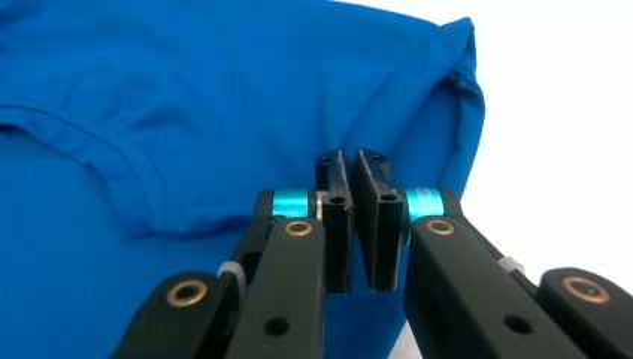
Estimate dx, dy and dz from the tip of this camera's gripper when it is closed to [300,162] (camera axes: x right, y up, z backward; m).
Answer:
(-0.016, 0.014, -0.036)

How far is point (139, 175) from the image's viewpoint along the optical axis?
0.146 meters

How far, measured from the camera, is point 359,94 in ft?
0.517

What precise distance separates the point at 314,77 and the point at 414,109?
0.188ft

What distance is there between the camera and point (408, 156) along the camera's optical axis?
0.141 m

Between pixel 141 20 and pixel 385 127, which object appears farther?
pixel 141 20

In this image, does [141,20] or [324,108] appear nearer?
[324,108]

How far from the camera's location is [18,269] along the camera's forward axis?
0.481 feet

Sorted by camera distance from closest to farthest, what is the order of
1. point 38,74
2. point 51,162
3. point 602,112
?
point 602,112 → point 51,162 → point 38,74

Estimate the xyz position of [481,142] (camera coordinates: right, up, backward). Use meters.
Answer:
(0.067, 0.015, -0.131)

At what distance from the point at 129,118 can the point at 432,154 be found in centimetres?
15.0

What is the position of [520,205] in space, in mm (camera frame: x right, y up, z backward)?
(74, -10, -118)

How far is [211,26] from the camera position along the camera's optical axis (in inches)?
7.42

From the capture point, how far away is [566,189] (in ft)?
0.387

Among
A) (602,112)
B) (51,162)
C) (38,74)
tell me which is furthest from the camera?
(38,74)

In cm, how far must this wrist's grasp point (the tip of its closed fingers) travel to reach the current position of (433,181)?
4.5

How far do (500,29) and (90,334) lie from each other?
0.234 m

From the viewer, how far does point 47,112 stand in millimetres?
172

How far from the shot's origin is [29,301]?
142 mm

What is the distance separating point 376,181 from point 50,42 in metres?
0.228

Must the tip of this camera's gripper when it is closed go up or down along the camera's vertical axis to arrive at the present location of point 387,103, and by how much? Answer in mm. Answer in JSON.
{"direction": "up", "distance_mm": 39}

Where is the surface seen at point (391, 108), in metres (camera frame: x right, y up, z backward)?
(0.032, 0.030, -0.139)

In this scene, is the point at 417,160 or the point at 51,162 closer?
the point at 417,160

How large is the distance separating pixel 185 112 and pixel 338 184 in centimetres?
10.9

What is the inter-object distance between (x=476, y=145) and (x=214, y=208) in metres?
0.112

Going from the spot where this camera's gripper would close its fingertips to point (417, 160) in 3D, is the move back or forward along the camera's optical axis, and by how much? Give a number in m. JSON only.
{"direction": "forward", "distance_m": 0.026}

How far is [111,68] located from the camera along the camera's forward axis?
18.3cm
